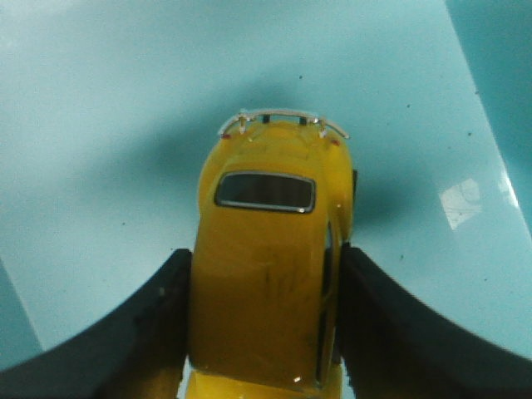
> my fingertips and the yellow car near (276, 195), less than 5 centimeters apart?
yes
